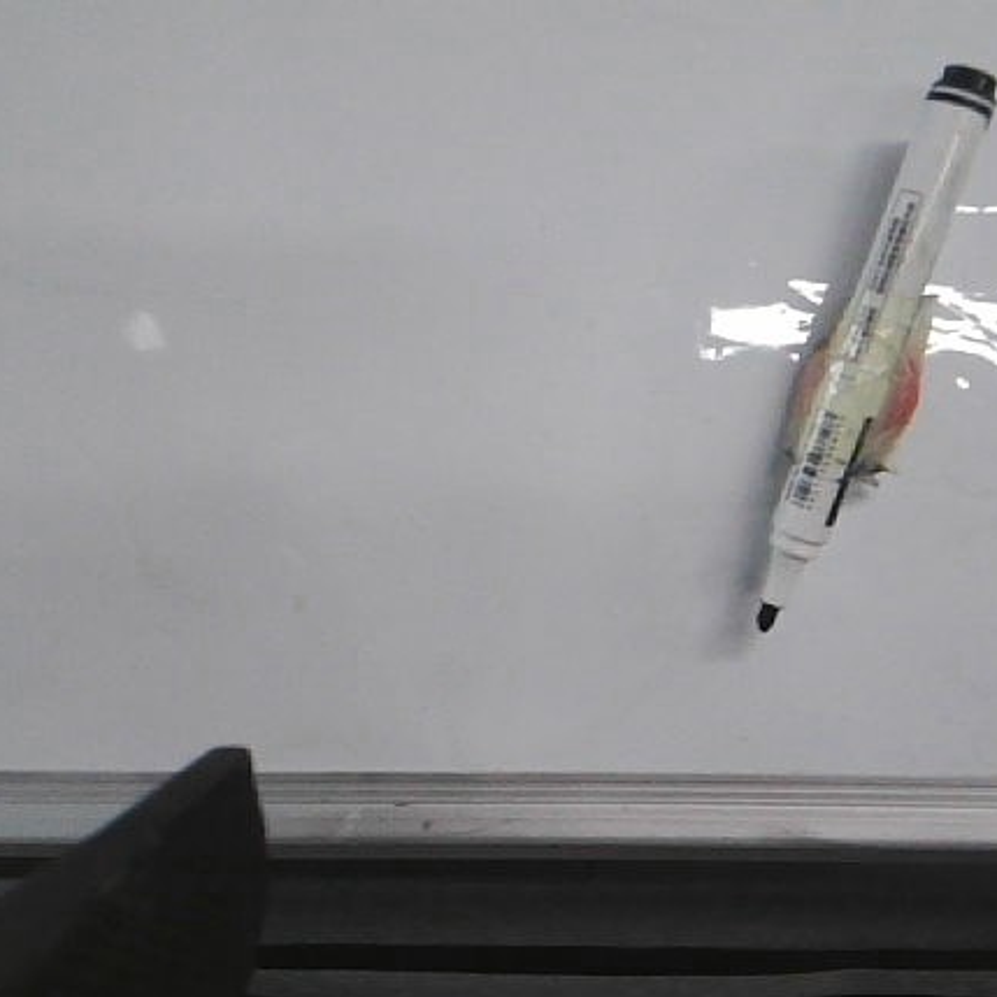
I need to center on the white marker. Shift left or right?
right

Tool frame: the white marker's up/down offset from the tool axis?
0.5 cm up

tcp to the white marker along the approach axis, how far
16.1 cm

